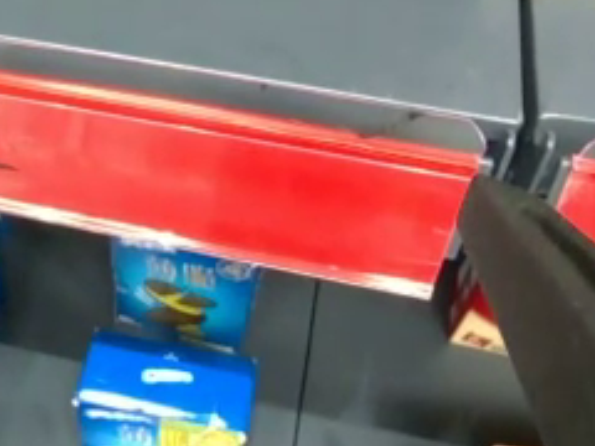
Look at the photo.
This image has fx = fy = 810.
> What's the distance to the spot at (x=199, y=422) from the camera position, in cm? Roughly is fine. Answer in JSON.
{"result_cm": 47}
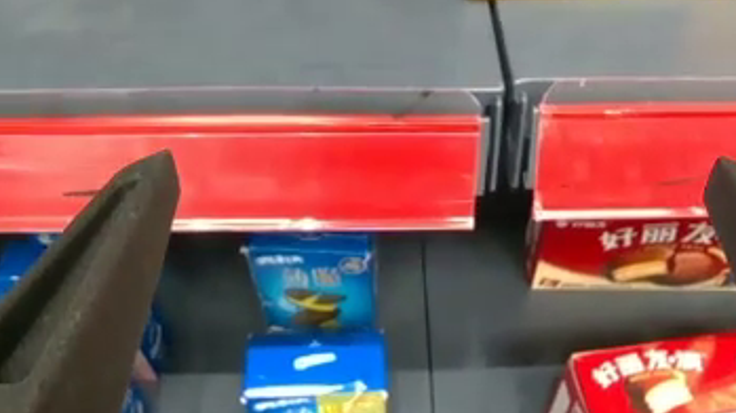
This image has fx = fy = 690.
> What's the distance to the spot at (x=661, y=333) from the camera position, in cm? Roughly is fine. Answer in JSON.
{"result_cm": 64}
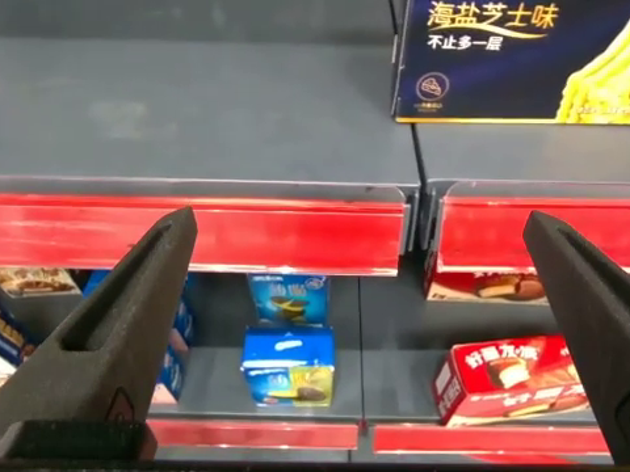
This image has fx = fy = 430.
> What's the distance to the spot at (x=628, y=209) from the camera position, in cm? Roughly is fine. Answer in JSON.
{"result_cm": 21}
